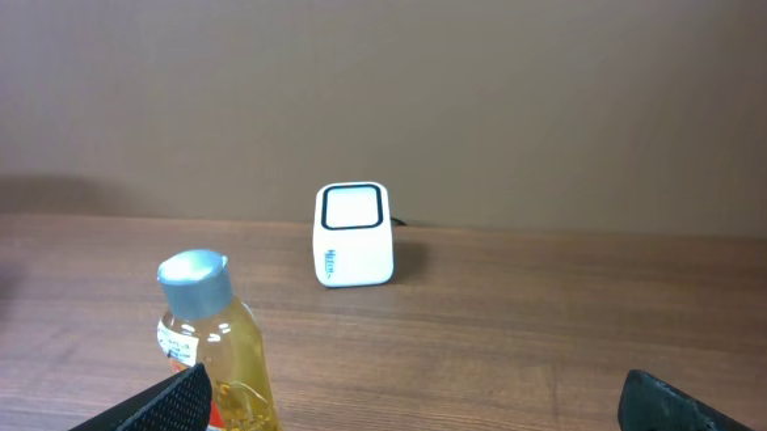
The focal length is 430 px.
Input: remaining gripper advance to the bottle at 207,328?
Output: I'd say 10 centimeters.
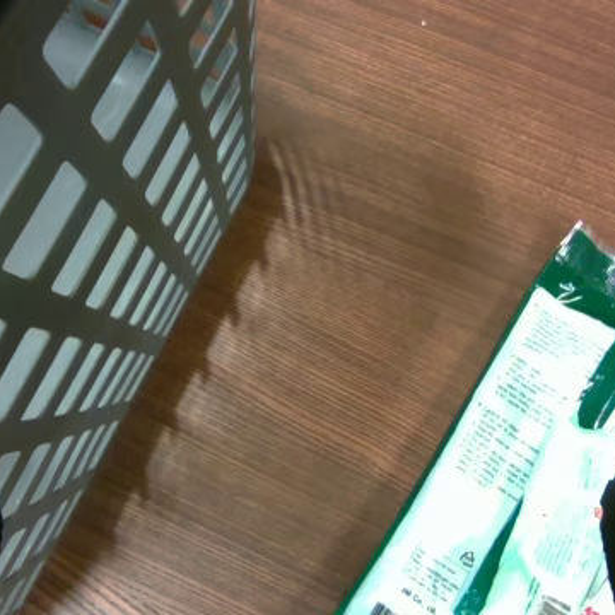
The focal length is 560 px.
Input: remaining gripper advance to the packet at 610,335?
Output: I'd say 21 centimeters.
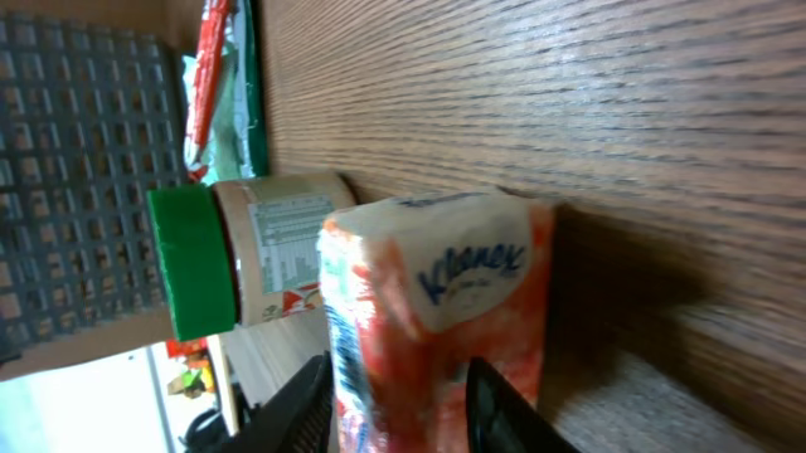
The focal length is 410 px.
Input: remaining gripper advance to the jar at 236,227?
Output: I'd say 7 centimeters.
